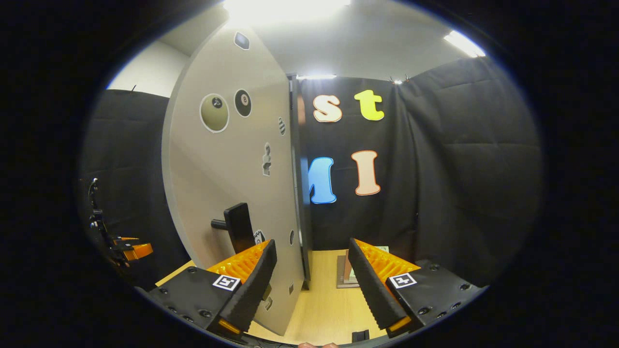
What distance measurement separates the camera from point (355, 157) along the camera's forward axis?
2.855 ft

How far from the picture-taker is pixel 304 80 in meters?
0.89

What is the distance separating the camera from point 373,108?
2.853 feet

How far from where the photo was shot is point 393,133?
2.810 feet

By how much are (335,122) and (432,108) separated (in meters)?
0.63

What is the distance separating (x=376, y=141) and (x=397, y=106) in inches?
14.15

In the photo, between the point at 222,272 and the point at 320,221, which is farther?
the point at 320,221

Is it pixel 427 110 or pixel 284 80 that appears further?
pixel 427 110

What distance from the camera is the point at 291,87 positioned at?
1.276ft

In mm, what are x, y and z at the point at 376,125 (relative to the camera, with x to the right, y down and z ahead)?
(422, -375, 867)

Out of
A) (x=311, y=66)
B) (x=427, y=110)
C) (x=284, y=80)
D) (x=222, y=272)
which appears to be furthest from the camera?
(x=311, y=66)

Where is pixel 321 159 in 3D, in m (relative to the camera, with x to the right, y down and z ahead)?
(0.063, -0.119, 0.861)

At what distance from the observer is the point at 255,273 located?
0.278ft

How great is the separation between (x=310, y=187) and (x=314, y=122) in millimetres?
444

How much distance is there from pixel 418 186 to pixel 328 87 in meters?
0.94

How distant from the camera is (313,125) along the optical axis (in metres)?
0.87

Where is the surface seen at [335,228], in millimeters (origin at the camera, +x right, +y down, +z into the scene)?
(152, 345, 873)

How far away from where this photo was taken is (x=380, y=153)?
0.86 metres

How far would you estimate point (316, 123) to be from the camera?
0.87 m

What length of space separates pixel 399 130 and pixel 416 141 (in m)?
0.14

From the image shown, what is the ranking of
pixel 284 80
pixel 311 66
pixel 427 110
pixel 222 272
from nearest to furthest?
1. pixel 222 272
2. pixel 284 80
3. pixel 427 110
4. pixel 311 66

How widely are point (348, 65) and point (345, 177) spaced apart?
1.04 meters
